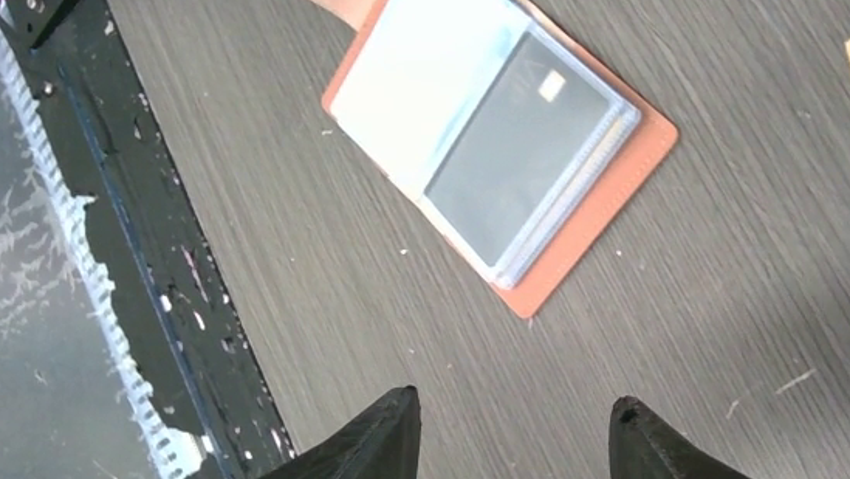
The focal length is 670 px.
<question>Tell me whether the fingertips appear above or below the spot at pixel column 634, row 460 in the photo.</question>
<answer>above</answer>
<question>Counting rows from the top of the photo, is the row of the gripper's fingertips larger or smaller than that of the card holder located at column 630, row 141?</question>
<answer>larger</answer>
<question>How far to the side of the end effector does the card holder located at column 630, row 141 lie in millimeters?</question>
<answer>right 46 mm</answer>
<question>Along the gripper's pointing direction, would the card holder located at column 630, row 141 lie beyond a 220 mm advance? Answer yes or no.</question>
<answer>no</answer>
